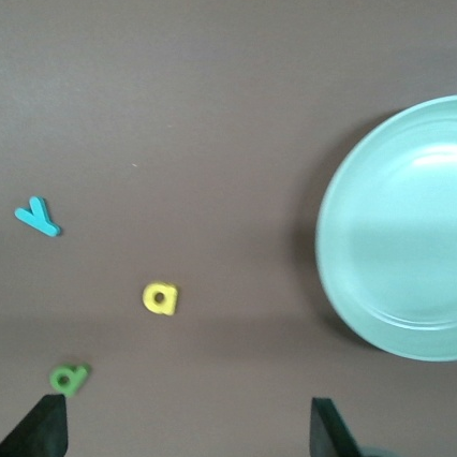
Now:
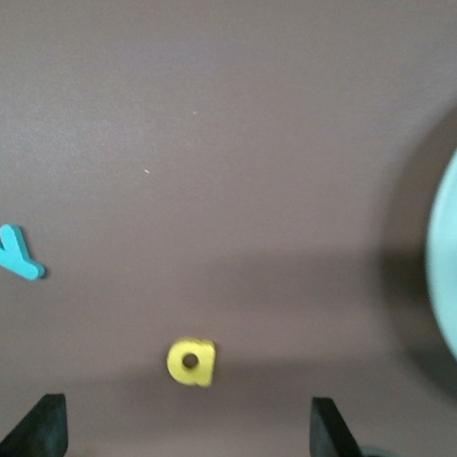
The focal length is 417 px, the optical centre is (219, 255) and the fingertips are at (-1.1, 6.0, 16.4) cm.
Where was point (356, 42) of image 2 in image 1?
[283, 83]
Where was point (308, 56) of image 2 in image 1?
[250, 90]
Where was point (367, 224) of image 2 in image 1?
[285, 211]
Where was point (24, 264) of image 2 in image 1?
[46, 225]
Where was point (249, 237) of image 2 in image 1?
[204, 214]
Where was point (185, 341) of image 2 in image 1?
[156, 284]
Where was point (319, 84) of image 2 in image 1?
[256, 110]
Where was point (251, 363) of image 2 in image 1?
[202, 301]
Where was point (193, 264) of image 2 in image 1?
[164, 231]
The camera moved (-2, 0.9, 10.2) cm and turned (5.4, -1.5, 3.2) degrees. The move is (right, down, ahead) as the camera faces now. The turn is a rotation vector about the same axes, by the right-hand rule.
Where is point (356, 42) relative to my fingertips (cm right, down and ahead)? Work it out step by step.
Match in image 1: (283, 83)
Lens distortion: small
Corrected for the turn = (283, 83) rotated by (-5.4, 1.5, -3.2) degrees = (284, 123)
Disparity in y = 123 - 42 = 81 px
Pixels from centre = 123 - 255 = -132 px
Depth = (focal length · move down - pixels from centre · move ahead) / disparity = (417 · 0.9 - (-132) · 10.2) / 81 = (375.3 - (-1346.4)) / 81 = 1721.7 / 81 = 21.3 cm
Right of the camera ≈ 7.1 cm
Down from the camera ≈ -11.1 cm
From the fingertips = (right, down, depth) - fingertips = (7.1, -11.1, 21.3) - (-1.1, 6.0, 16.4) = (8.2, -17.1, 4.9) cm
Is that point where the fingertips would close? no
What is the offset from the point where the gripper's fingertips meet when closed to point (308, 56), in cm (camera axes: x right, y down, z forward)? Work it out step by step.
Match in image 1: (250, 90)
Lens distortion: small
Corrected for the turn = (250, 90) rotated by (-5.4, 1.5, -3.2) degrees = (252, 132)
Disparity in y = 132 - 56 = 76 px
Pixels from centre = 132 - 255 = -123 px
Depth = (focal length · move down - pixels from centre · move ahead) / disparity = (417 · 0.9 - (-123) · 10.2) / 76 = (375.3 - (-1254.6)) / 76 = 1629.9 / 76 = 21.4 cm
Right of the camera = (x - centre x) · depth / focal length = (308 - 219) · 21.4 / 417 = 4.6 cm
Down from the camera = (y - centre y) · depth / focal length = (56 - 255) · 21.4 / 417 = -10.2 cm
From the fingertips = (right, down, depth) - fingertips = (4.6, -10.2, 21.4) - (-1.1, 6.0, 16.4) = (5.7, -16.2, 5.0) cm
Is that point where the fingertips would close? no
